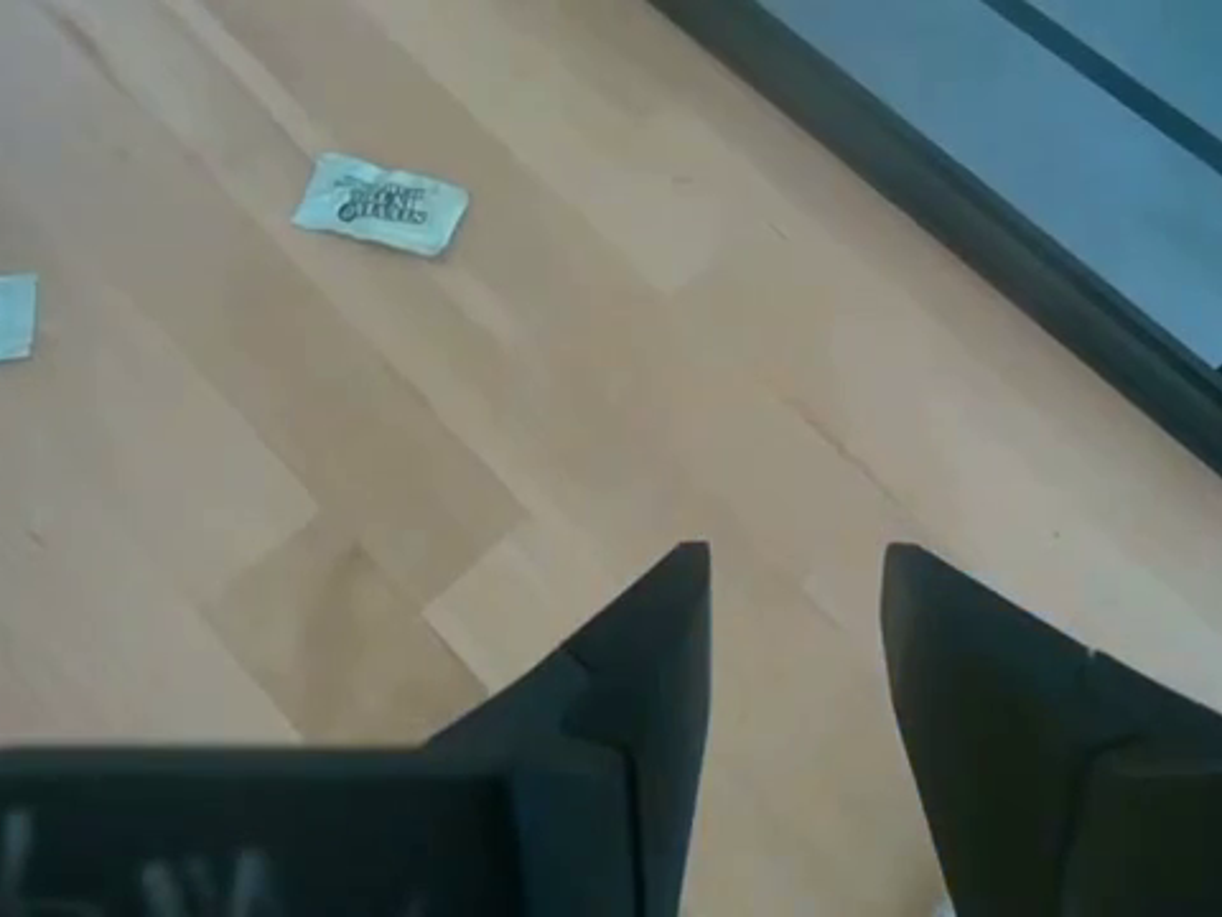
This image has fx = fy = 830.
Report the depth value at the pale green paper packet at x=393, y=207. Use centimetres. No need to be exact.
31

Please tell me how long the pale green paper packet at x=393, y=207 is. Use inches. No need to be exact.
2

